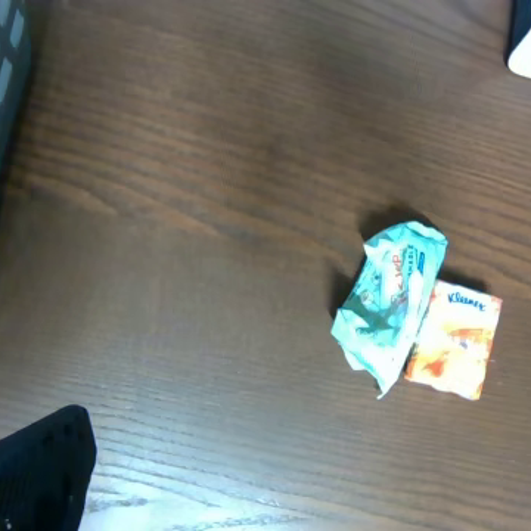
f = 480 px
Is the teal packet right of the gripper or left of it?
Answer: right
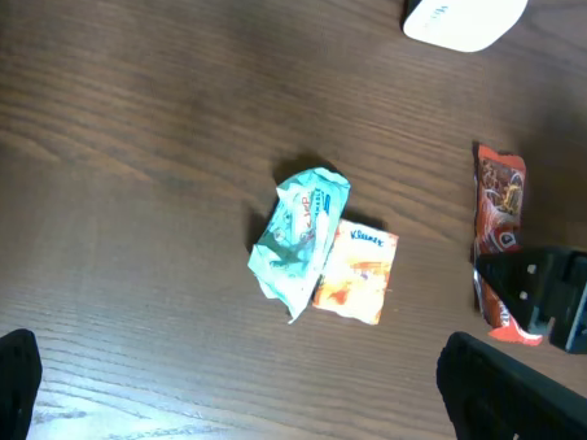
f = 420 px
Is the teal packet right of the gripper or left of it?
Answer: right
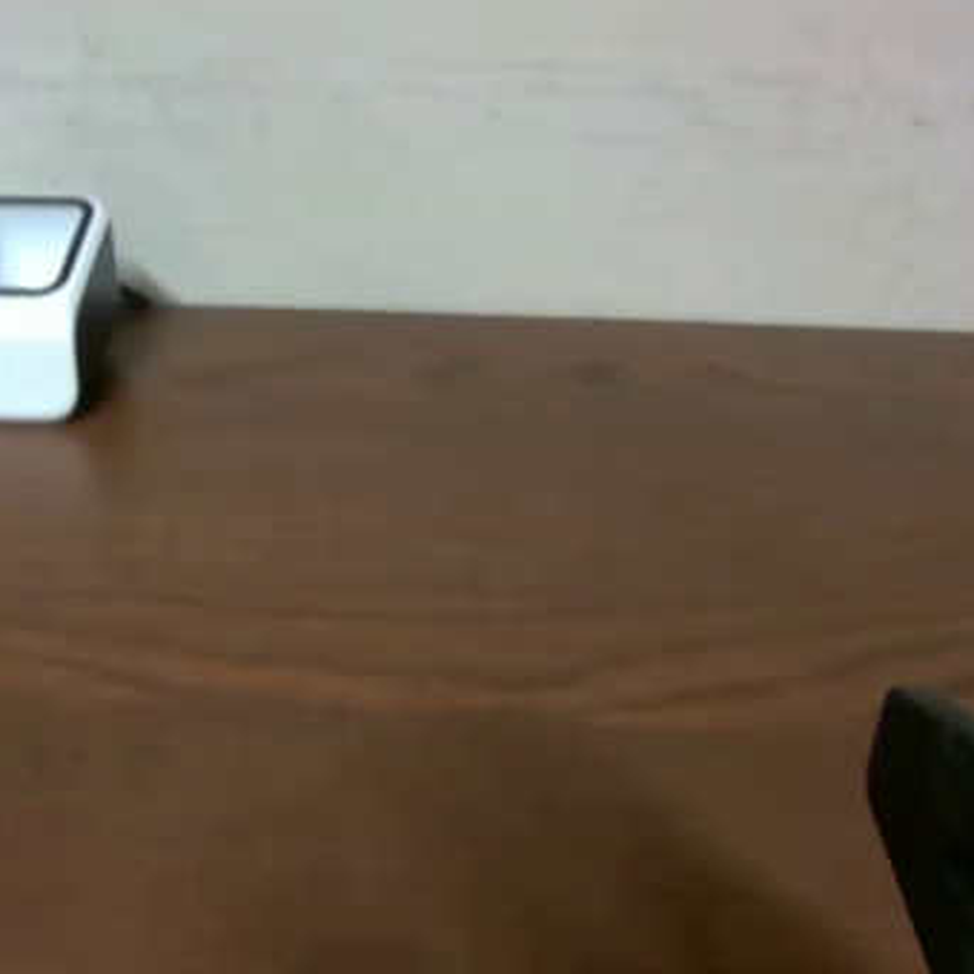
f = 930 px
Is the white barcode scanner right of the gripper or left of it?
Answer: left
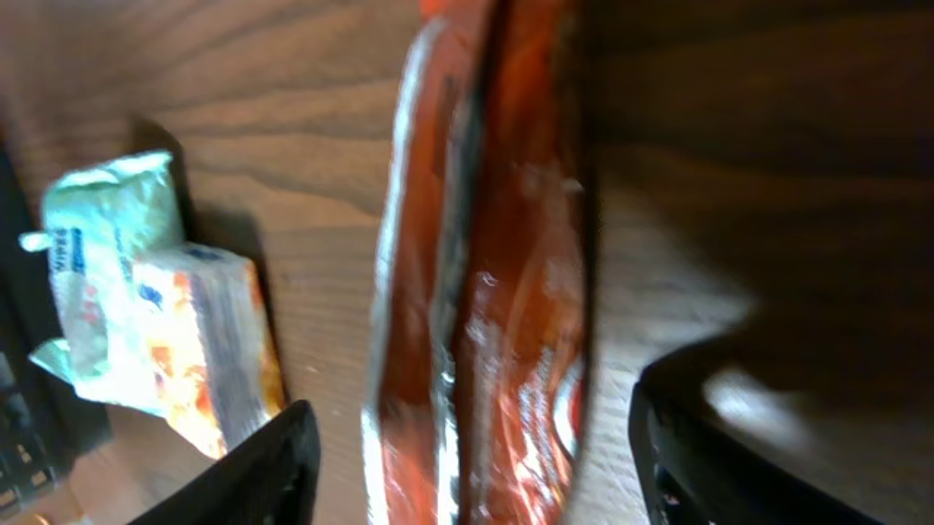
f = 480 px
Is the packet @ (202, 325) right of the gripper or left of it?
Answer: left
